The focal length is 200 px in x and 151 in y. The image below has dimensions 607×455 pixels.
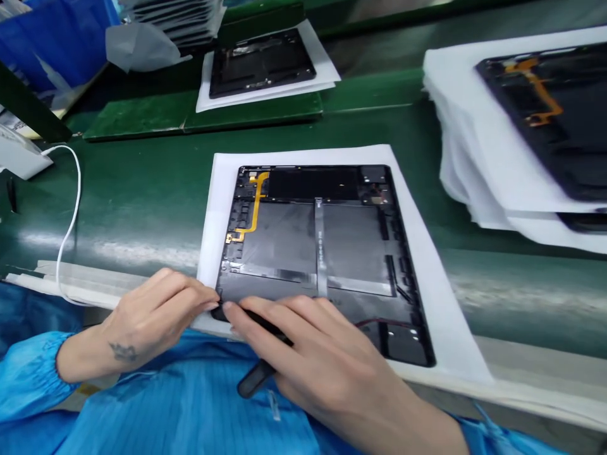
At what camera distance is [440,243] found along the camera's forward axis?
27.1 cm

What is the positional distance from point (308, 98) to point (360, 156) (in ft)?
0.480

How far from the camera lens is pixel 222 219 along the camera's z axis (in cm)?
22.4

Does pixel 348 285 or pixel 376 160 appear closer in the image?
pixel 348 285

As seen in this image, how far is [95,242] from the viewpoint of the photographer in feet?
0.572

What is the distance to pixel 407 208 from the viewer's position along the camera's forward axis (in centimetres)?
28.0

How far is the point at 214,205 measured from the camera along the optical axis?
0.231m

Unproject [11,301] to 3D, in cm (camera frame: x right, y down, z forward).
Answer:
(-59.5, 24.0, 20.2)

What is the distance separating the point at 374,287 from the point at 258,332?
0.395ft

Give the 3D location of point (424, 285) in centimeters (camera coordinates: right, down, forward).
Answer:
(8.4, 6.1, 24.5)

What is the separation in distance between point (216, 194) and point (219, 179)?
0.031m

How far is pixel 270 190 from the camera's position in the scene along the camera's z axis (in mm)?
261

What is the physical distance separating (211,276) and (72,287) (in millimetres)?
173

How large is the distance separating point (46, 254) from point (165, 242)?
18.4 centimetres

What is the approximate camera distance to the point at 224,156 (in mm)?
267

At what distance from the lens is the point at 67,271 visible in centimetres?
14.9

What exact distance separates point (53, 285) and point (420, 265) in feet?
1.231

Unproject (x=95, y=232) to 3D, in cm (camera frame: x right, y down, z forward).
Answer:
(-24.9, 1.1, 17.9)

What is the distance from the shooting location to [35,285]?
0.126m
